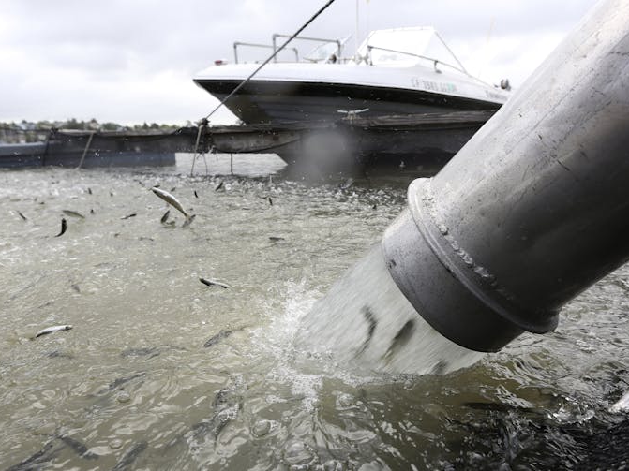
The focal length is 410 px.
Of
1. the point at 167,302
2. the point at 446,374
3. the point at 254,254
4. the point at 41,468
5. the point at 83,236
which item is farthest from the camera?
the point at 83,236

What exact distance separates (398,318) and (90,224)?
483cm

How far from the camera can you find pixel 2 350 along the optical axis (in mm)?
2202

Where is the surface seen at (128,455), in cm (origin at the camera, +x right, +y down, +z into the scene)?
(-67, 79, 148)

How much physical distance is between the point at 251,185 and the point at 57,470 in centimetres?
734

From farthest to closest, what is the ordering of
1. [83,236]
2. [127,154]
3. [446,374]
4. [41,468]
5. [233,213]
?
[127,154] > [233,213] > [83,236] > [446,374] > [41,468]

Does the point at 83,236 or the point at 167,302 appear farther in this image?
the point at 83,236

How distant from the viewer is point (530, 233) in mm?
1083

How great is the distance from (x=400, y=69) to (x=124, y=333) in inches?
362

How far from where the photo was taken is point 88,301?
111 inches

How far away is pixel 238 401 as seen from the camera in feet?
5.78

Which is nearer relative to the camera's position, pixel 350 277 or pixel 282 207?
pixel 350 277

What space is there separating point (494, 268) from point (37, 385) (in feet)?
6.62

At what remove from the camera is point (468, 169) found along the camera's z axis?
4.03ft

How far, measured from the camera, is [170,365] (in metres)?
2.05

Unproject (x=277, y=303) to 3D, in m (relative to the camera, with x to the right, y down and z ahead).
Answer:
(-0.25, 0.47, 2.84)

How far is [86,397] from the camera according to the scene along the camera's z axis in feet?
5.92

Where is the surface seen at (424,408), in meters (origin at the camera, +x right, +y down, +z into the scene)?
(0.46, 0.72, 1.71)

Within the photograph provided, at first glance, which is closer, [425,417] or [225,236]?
[425,417]

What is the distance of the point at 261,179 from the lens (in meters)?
9.69

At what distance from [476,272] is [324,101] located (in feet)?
29.9

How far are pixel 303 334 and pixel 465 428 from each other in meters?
0.83

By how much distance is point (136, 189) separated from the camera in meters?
8.17
